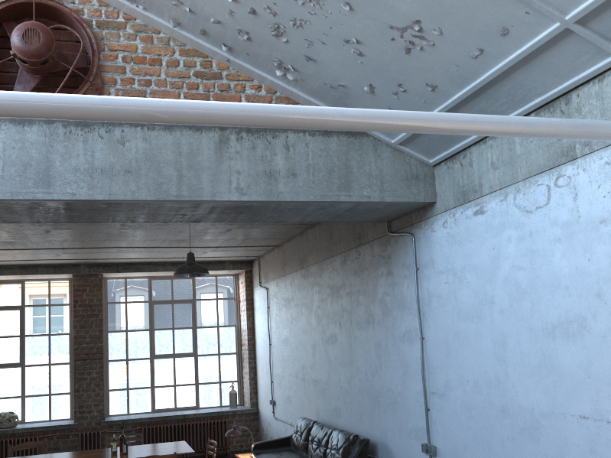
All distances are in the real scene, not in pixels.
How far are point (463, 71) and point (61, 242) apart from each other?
25.2ft

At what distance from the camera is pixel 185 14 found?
5718 mm

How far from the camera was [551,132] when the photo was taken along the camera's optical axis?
122 inches

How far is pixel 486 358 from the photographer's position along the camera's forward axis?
565cm

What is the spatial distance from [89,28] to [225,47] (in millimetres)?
1172

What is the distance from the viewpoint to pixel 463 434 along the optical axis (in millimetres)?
6017

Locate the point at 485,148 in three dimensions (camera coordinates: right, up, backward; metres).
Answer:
(1.50, 0.67, -5.66)

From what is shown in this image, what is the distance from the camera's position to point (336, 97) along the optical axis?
604 centimetres

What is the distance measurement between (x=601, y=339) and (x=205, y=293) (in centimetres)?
1127

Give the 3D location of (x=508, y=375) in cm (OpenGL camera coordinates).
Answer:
(161, -117, -535)

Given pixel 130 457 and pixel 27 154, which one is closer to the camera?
pixel 27 154

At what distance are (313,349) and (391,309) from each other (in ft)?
9.93

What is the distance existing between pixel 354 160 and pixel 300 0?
1.80m

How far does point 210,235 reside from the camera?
35.4 feet

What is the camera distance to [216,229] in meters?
10.2

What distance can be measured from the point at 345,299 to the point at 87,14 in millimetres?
4739

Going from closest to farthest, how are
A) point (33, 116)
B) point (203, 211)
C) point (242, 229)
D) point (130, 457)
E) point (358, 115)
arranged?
point (33, 116) → point (358, 115) → point (203, 211) → point (130, 457) → point (242, 229)

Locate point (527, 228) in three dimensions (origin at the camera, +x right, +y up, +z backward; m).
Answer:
(1.67, 0.01, -5.12)

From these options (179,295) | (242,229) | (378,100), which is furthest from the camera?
(179,295)

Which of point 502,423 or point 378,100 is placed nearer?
point 502,423

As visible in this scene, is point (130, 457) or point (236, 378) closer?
point (130, 457)

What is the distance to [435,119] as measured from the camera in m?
2.93

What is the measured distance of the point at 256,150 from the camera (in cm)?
606
